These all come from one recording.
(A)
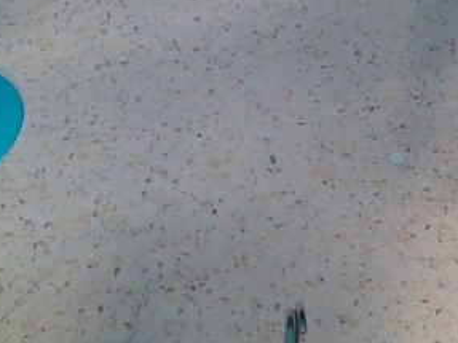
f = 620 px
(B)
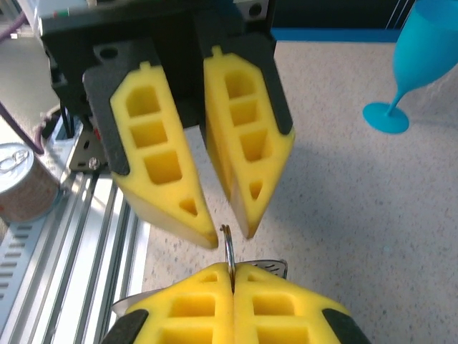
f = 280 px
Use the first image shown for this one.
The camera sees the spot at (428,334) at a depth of 27.0 cm.
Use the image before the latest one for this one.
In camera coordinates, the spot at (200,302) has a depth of 28.7 cm.
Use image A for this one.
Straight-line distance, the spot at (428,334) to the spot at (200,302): 10.4 cm.
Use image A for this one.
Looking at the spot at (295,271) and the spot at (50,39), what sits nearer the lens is the spot at (295,271).
